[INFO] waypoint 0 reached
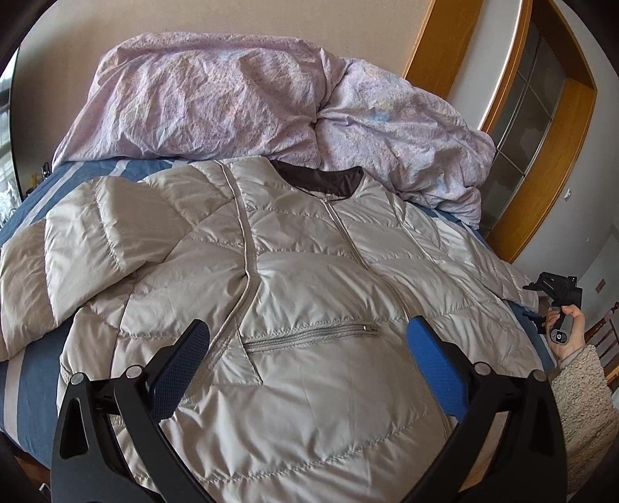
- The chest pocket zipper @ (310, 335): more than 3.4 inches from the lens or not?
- yes
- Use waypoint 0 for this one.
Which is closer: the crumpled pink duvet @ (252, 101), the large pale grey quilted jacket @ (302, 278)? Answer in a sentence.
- Comparing the crumpled pink duvet @ (252, 101) and the large pale grey quilted jacket @ (302, 278), the smaller distance from the camera belongs to the large pale grey quilted jacket.
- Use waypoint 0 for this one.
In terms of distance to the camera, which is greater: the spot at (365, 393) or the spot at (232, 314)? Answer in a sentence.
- When the spot at (365, 393) and the spot at (232, 314) are compared by camera distance, the farther is the spot at (232, 314).
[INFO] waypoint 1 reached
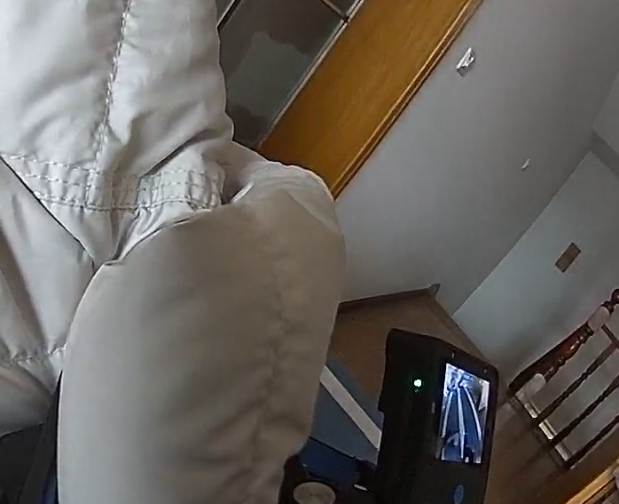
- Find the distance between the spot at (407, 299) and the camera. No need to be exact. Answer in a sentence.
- The photo places the spot at (407, 299) at a depth of 133 inches.
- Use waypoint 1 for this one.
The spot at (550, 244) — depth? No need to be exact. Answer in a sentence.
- Measured from the camera, the spot at (550, 244) is 179 inches away.
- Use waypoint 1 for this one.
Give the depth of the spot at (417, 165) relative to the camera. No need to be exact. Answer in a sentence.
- The distance from the camera to the spot at (417, 165) comes out to 75 inches.
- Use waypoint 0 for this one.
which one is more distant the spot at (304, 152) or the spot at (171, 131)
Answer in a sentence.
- When the spot at (304, 152) and the spot at (171, 131) are compared by camera distance, the farther is the spot at (304, 152).
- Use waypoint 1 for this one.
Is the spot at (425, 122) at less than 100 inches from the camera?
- yes
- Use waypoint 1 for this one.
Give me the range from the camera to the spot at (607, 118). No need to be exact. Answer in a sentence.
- Measured from the camera, the spot at (607, 118) is 156 inches away.
